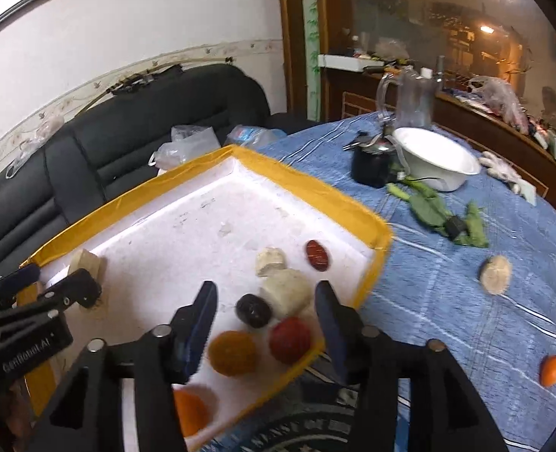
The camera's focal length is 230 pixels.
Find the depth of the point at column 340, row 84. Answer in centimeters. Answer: About 91 cm.
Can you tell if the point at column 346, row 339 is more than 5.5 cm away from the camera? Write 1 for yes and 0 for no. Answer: 1
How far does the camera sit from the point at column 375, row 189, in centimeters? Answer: About 28 cm.
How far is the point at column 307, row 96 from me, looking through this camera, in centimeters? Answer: About 124 cm.
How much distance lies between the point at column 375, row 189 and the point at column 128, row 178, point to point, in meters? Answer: About 0.83 m.
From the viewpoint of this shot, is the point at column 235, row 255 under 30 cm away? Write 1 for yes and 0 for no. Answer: 1
